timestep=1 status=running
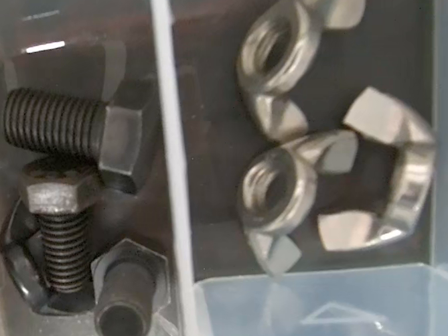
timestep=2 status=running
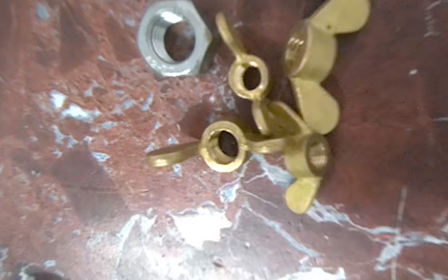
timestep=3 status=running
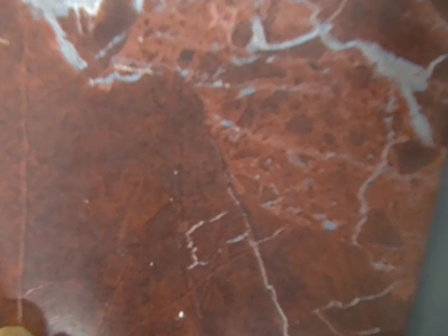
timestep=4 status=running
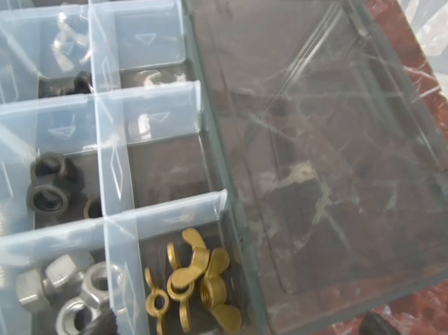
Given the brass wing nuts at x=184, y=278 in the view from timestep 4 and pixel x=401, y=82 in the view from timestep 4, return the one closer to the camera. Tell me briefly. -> The brass wing nuts at x=184, y=278 in the view from timestep 4 sits closer.
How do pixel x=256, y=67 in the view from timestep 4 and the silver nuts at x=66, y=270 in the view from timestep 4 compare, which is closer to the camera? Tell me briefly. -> That's the silver nuts at x=66, y=270 in the view from timestep 4.
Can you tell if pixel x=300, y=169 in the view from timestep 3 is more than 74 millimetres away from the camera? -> Yes
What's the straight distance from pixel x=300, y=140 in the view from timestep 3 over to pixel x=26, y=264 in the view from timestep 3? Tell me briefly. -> approx 78 millimetres
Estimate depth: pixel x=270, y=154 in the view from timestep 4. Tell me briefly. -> Close to 212 millimetres.
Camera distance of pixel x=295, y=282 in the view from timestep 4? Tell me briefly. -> 171 millimetres or so.
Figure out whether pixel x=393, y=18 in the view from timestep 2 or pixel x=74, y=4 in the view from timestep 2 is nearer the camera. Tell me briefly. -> Should be pixel x=393, y=18 in the view from timestep 2.
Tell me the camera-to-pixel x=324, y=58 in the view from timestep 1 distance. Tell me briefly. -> Depth: 131 millimetres.
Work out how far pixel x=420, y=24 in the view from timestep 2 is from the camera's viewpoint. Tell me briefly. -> It's roughly 118 millimetres from the lens.
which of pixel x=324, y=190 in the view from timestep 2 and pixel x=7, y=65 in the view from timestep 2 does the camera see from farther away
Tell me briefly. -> Pixel x=7, y=65 in the view from timestep 2, I'd say.
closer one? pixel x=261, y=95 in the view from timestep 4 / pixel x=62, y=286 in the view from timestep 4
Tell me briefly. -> Going with pixel x=62, y=286 in the view from timestep 4.
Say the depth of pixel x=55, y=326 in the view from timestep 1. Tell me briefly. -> Close to 134 millimetres.
